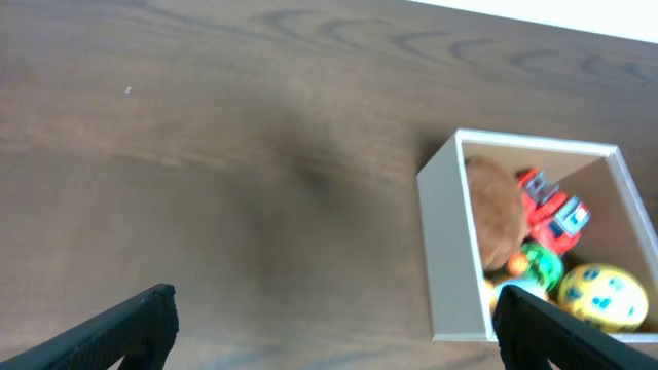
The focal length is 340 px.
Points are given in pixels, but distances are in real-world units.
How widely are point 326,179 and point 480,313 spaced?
0.212 meters

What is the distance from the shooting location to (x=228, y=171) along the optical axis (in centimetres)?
37.8

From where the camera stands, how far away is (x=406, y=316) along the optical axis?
345 millimetres

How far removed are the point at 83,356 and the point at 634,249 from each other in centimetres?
42.8

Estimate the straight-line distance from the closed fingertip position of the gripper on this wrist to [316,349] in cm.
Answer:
25.5

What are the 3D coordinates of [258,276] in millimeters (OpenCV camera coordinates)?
(-73, 92, 337)

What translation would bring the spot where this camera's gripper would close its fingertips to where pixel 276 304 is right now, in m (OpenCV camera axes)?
(-0.053, 0.084, 0.234)

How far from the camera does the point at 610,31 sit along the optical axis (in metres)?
0.606

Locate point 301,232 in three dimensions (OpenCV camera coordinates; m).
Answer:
(-0.032, 0.051, 0.363)

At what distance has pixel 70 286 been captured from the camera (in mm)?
306

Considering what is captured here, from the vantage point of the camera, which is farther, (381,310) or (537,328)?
(381,310)

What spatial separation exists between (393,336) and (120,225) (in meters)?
0.297

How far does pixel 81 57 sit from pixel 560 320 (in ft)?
1.725

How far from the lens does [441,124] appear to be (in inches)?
17.93

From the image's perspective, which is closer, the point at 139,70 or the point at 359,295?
the point at 359,295

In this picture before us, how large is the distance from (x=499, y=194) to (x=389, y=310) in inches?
6.28

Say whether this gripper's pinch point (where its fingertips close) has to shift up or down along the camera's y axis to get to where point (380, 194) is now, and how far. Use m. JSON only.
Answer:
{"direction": "up", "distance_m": 0.023}

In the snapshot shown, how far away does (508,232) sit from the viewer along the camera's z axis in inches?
12.68

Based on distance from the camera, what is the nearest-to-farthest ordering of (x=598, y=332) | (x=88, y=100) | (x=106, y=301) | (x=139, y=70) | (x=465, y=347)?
(x=598, y=332) < (x=106, y=301) < (x=465, y=347) < (x=88, y=100) < (x=139, y=70)

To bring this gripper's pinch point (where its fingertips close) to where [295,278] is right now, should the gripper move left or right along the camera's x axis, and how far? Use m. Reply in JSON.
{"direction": "left", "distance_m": 0.035}

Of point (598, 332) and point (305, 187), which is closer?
point (598, 332)

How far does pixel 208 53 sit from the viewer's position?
0.440 meters

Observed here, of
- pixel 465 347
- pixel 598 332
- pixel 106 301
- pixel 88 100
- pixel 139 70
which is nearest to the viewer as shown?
pixel 598 332

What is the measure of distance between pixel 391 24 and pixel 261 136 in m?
0.288

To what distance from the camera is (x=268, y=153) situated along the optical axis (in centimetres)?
39.5

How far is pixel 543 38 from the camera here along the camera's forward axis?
1.875ft

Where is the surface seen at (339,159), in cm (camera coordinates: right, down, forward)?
(1.0, -3.2, 40.7)
